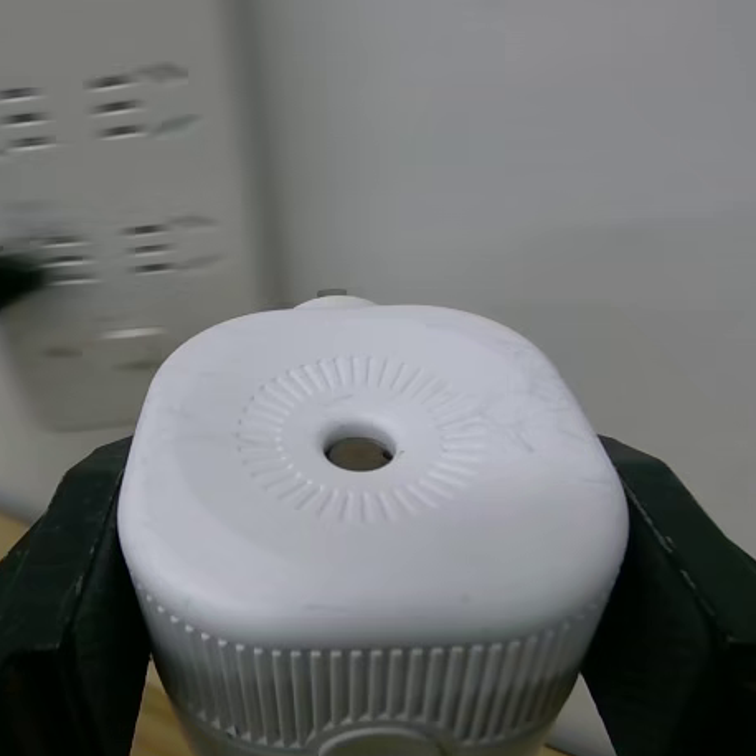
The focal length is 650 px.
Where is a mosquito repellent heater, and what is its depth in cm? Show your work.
Location: (372, 514)
Endpoints: (121, 535), (624, 535)
Apparent size = 624 - 121 = 503 px
Physical size ~ 5.1 cm
Depth = focal length * physical size / apparent size = 650 * 5.1 / 503 = 6.6 cm
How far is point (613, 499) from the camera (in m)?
0.067
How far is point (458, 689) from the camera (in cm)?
6.1
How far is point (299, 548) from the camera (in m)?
0.063
